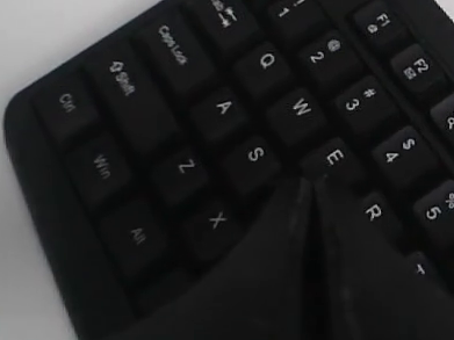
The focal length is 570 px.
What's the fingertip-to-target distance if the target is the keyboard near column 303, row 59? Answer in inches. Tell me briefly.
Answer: About 2.7 in straight-line.
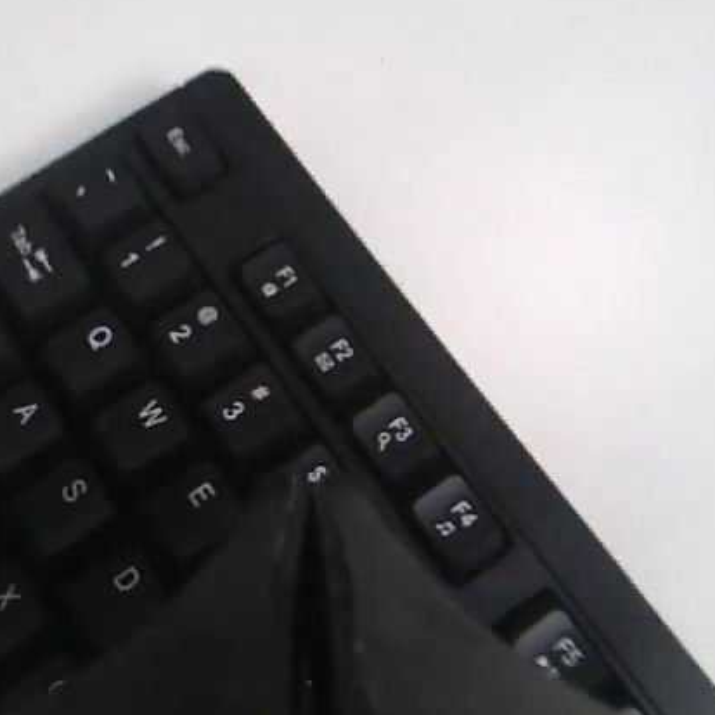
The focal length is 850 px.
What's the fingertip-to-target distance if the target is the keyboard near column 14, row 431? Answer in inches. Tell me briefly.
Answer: About 2.7 in straight-line.
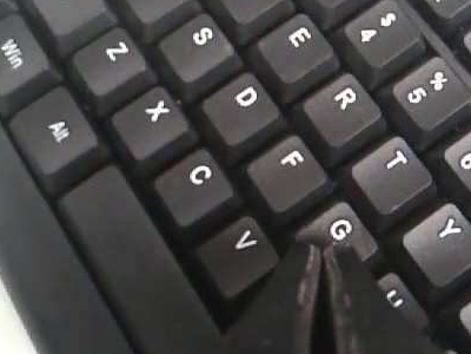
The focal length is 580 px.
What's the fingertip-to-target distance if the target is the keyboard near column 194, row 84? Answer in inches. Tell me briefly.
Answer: About 2.4 in straight-line.
